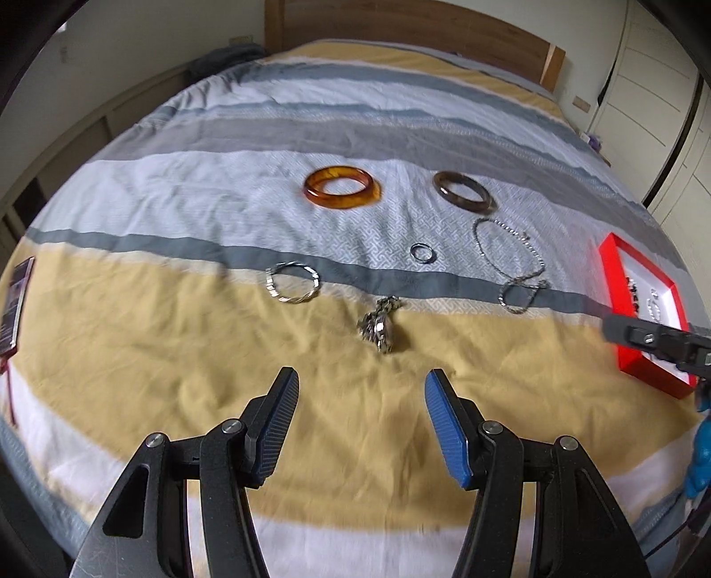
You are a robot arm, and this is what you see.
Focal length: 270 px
Q: Please tell me the depth of the point at [159, 139] as seen from the camera. [m] Answer in JSON.
A: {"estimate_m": 0.344}
Q: How far from the camera would you say the point at [595, 285] is in m? Answer in JSON.
A: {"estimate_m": 0.244}
Q: In terms of distance from the camera, does the point at [457, 89] exceed the point at [533, 352]? Answer in JSON.
A: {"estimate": true}
Q: How much more distant from the viewpoint is the point at [273, 128] than the point at [235, 238] in m? Answer in JSON.
A: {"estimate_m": 0.144}
